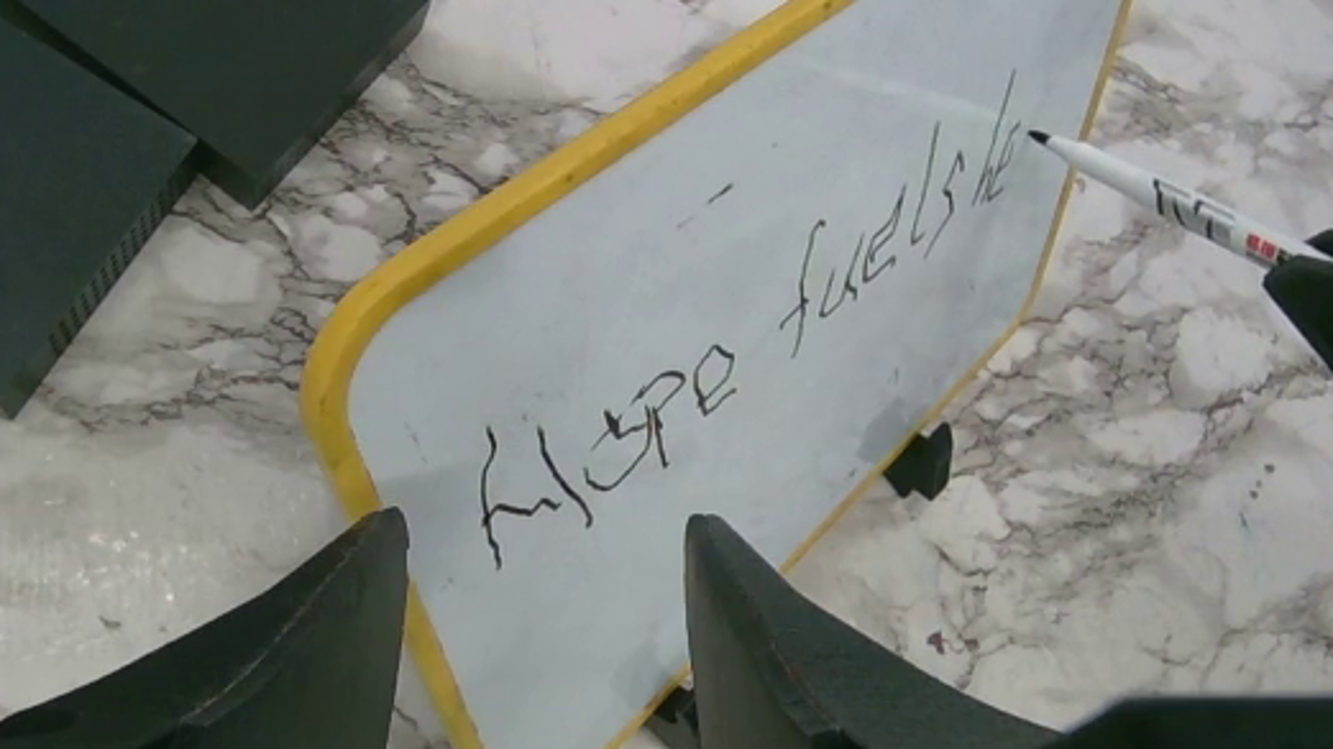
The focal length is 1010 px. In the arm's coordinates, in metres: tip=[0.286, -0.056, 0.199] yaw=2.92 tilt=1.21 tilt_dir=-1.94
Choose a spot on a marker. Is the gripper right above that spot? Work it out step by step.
Marker: pixel (1198, 213)
Spot straight below the gripper: (458, 584)
Error right in the picture: about 0.207 m
Error up in the picture: about 0.111 m
Picture right, in the arm's axes = (cos(yaw), sin(yaw)) = (cos(2.92), sin(2.92)) = (-0.976, 0.220)
Picture up, in the arm's axes = (-sin(yaw), cos(yaw)) = (-0.220, -0.976)
Move = error right * picture right + error up * picture up = 0.207 * (-0.976, 0.220) + 0.111 * (-0.220, -0.976) = (-0.226, -0.063) m
Goal = tip + move = (0.286, -0.056) + (-0.226, -0.063) = (0.060, -0.119) m
Length of the move = sqrt((-0.226)^2 + (-0.063)^2) = 0.235 m
Lined up (within 0.02 m)? 0.235 >= 0.02, so no
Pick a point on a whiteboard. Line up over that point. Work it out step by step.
Whiteboard: pixel (715, 310)
Spot straight below the gripper: (458, 584)
Error right in the picture: about 0.051 m
Error up in the picture: about 0.060 m
Picture right, in the arm's axes = (cos(yaw), sin(yaw)) = (cos(2.92), sin(2.92)) = (-0.976, 0.220)
Picture up, in the arm's axes = (-sin(yaw), cos(yaw)) = (-0.220, -0.976)
Move = error right * picture right + error up * picture up = 0.051 * (-0.976, 0.220) + 0.060 * (-0.220, -0.976) = (-0.063, -0.047) m
Goal = tip + move = (0.286, -0.056) + (-0.063, -0.047) = (0.223, -0.103) m
Length of the move = sqrt((-0.063)^2 + (-0.047)^2) = 0.079 m
Lined up before moving (within 0.02 m)? 0.079 >= 0.02, so no
